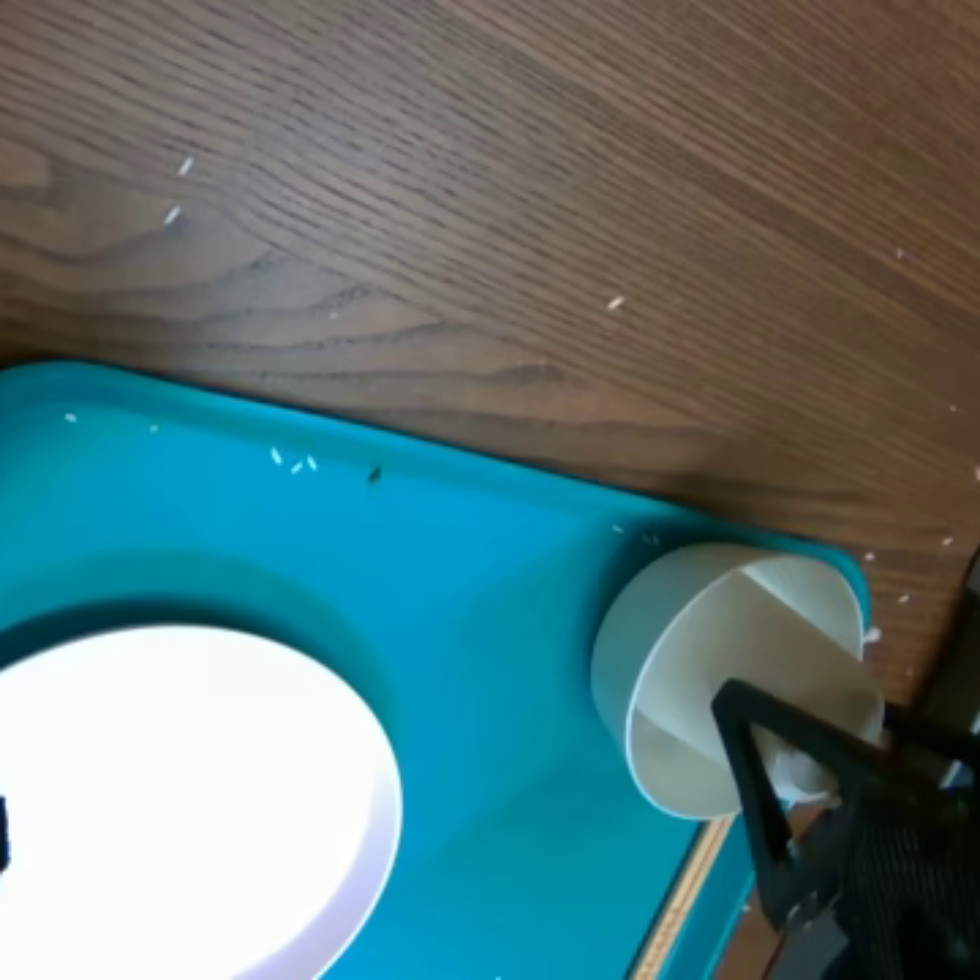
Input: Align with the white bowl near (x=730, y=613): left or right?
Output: right
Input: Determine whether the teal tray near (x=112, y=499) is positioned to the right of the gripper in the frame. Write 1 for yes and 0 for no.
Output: 0
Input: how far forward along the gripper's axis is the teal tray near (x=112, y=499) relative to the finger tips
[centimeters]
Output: around 17.8 centimeters
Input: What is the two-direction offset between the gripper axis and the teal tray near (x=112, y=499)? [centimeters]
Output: left 9.9 centimeters / down 5.2 centimeters
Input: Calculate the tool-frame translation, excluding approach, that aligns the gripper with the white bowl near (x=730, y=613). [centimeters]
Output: right 11.4 centimeters / down 11.6 centimeters
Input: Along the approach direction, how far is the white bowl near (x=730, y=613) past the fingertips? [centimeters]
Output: around 20.9 centimeters
